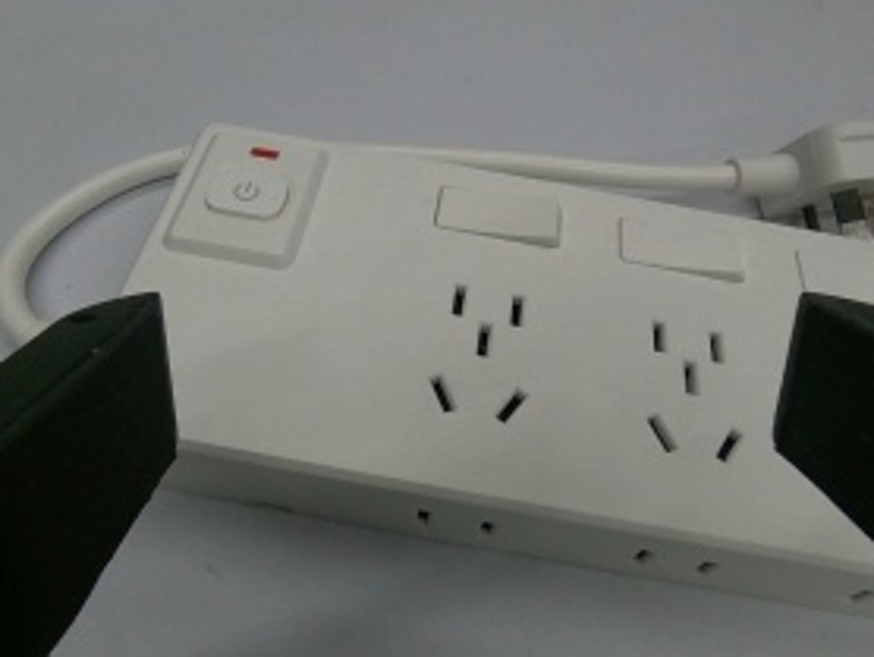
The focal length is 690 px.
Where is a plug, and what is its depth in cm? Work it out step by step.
Pixel: (869, 158)
Edge pixels: (824, 126), (839, 191)
Span in the image = √((839 − 824)² + (191 − 126)²) = 67 px
True span ≈ 1.8 cm
Depth = focal length × true span ÷ span in the image = 690 × 1.8 ÷ 67 = 18.5 cm
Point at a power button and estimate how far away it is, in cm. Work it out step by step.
Pixel: (246, 193)
Edge pixels: (207, 186), (288, 199)
Span in the image = √((288 − 207)² + (199 − 186)²) = 82 px
True span ≈ 1.9 cm
Depth = focal length × true span ÷ span in the image = 690 × 1.9 ÷ 82 = 16.0 cm
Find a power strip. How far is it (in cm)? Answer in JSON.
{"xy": [479, 347], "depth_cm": 14.8}
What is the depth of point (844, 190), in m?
0.188
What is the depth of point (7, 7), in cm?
23.0
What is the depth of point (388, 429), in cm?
13.2
